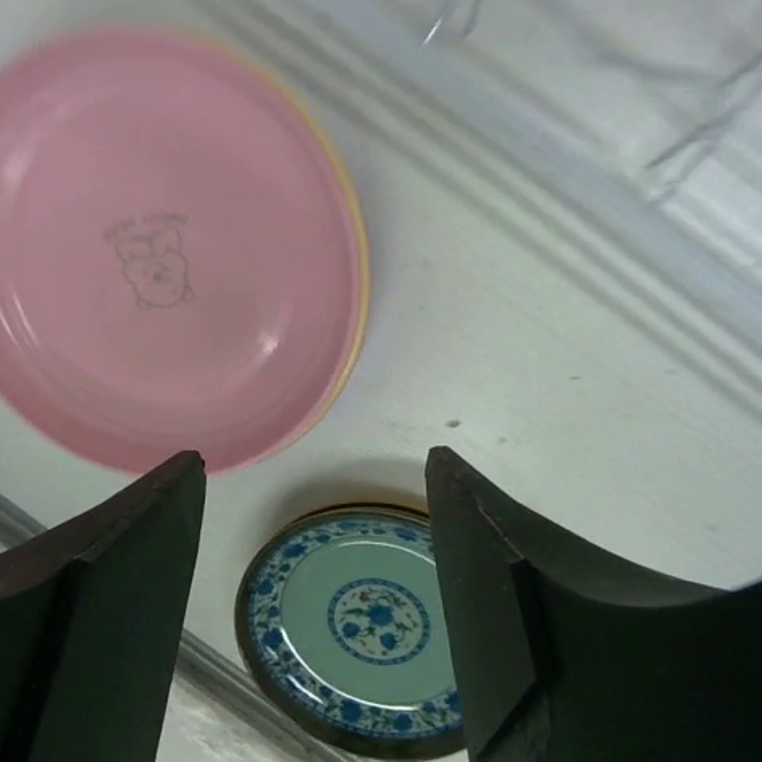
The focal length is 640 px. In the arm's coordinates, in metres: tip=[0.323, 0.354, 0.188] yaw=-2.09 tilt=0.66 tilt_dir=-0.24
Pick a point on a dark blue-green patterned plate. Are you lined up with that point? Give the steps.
Dark blue-green patterned plate: pixel (343, 640)
Where the gripper would land if lowered vertically: (399, 337)
Offset right in the picture ≈ -0.028 m
Offset up in the picture ≈ -0.163 m
Picture right, in the arm's axes = (cos(yaw), sin(yaw)) = (cos(-2.09), sin(-2.09)) = (-0.496, -0.868)
Picture up, in the arm's axes = (-sin(yaw), cos(yaw)) = (0.868, -0.496)
Move = offset right · picture right + offset up · picture up = -0.028 · (-0.496, -0.868) + (-0.163) · (0.868, -0.496) = (-0.128, 0.105) m
Target = tip + move = (0.323, 0.354) + (-0.128, 0.105) = (0.195, 0.459) m
Distance to move = √((-0.128)² + 0.105²) = 0.166 m
Lined up (within 0.02 m)? 0.166 ≥ 0.02, so no
